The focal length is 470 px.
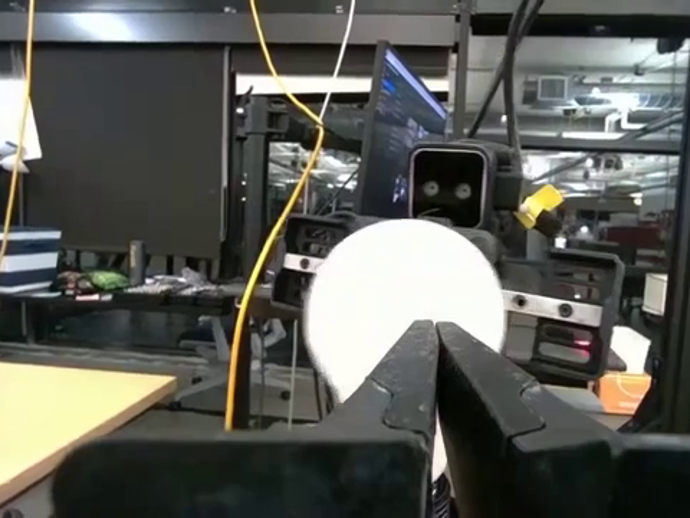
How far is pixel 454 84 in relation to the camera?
8.895 ft

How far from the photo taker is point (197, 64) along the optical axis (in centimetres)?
283.2

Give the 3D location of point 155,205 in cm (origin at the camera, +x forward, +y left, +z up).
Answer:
(291.6, 114.0, 32.6)

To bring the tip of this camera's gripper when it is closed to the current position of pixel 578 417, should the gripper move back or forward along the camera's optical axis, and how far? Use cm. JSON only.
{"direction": "back", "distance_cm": 4.9}

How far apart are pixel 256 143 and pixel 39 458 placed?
2.079 feet

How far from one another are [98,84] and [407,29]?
1873 mm

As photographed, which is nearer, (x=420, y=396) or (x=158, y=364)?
(x=420, y=396)

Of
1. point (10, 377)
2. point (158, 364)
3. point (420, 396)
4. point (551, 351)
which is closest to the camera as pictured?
point (420, 396)

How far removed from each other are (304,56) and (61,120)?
151.6 centimetres

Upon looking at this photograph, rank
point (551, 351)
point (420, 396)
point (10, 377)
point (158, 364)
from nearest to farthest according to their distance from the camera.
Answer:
point (420, 396) → point (551, 351) → point (10, 377) → point (158, 364)

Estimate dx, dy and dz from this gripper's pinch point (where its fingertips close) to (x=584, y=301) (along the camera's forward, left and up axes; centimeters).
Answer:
(9.1, -8.8, 0.1)

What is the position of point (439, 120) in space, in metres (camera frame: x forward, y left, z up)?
(1.250, -0.258, 0.377)

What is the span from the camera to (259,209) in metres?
0.980

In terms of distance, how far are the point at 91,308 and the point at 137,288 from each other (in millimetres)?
169

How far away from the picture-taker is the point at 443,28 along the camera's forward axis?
8.826 ft

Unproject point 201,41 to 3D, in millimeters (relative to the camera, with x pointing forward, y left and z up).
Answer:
(2793, 832, 1276)

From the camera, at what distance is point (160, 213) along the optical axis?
9.583 feet

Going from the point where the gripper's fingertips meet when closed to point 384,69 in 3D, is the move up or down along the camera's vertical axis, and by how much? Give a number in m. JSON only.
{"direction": "up", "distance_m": 0.363}

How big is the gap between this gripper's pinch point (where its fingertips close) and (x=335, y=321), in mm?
45

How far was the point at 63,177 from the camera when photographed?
295.3 cm

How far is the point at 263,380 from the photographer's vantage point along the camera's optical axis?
7.632 ft

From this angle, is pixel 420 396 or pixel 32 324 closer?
pixel 420 396

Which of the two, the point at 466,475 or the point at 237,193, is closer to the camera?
the point at 466,475

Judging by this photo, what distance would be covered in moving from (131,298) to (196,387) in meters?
0.835

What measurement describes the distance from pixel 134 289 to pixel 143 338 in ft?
4.369

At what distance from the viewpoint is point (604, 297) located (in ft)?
0.641

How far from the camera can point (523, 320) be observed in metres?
0.214
